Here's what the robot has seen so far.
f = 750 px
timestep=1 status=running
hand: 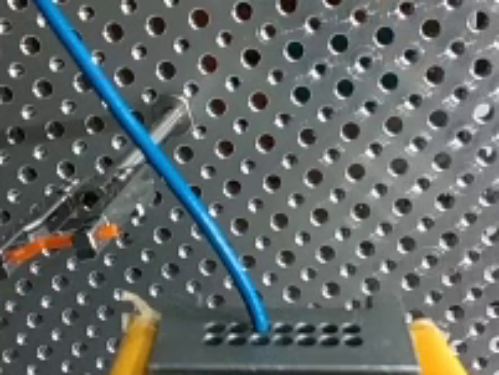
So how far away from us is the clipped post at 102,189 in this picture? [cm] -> Around 23.4 cm
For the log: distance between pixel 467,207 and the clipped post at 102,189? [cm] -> Around 18.2 cm
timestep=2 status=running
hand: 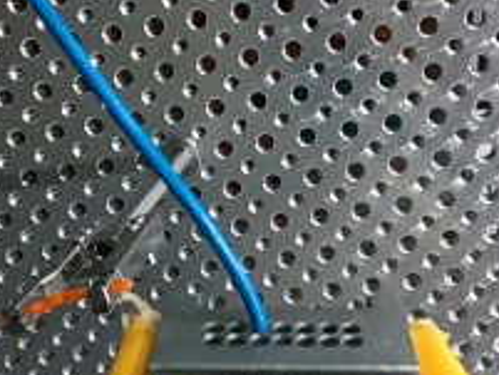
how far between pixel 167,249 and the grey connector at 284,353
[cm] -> Around 27.0 cm
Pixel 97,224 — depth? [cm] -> Around 36.8 cm
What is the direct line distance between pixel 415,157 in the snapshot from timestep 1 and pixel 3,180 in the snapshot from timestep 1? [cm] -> Around 19.8 cm
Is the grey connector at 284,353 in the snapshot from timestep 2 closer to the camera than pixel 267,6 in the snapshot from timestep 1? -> Yes
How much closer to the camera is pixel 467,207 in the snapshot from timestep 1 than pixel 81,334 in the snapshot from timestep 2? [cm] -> 5.4 cm
